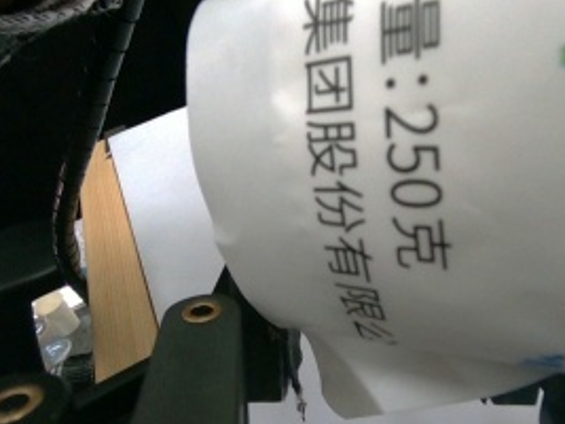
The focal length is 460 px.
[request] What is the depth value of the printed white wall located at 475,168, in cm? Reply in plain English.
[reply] The estimated depth of the printed white wall located at 475,168 from the camera is 4.7 centimetres.
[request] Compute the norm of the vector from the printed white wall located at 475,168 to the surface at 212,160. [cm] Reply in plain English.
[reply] The distance of the printed white wall located at 475,168 from the surface at 212,160 is about 3.7 centimetres.
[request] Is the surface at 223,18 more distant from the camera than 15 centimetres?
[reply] no
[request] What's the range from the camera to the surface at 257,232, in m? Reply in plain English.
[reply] Seen from the camera, the surface at 257,232 lies at a depth of 0.068 metres.
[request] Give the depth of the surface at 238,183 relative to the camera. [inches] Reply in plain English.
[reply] From where the picture was taken, the surface at 238,183 is about 2.6 inches away.
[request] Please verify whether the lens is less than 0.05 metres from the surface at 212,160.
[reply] no
